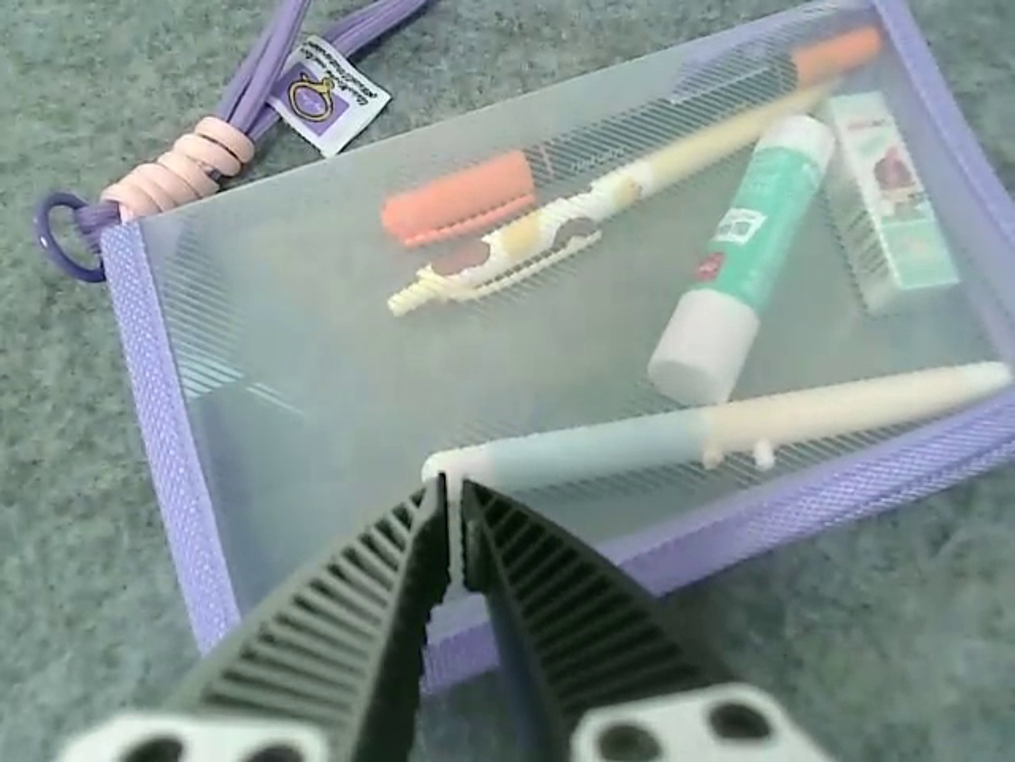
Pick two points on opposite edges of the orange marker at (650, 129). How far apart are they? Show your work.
Actual span: about 14.8 cm
Edge pixels: (389, 231), (880, 41)
Apparent span = sqrt((880 - 389)^2 + (231 - 41)^2) = 526 px
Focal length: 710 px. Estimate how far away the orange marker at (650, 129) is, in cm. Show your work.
Distance = focal length * actual span / apparent span = 710 * 14.8 / 526 = 20.0 cm
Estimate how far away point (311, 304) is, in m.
0.184
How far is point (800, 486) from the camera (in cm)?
15.7
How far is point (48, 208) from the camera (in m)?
0.186
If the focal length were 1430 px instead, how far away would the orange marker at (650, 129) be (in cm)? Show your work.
Distance = focal length * actual span / apparent span = 1430 * 14.8 / 526 = 40.2 cm
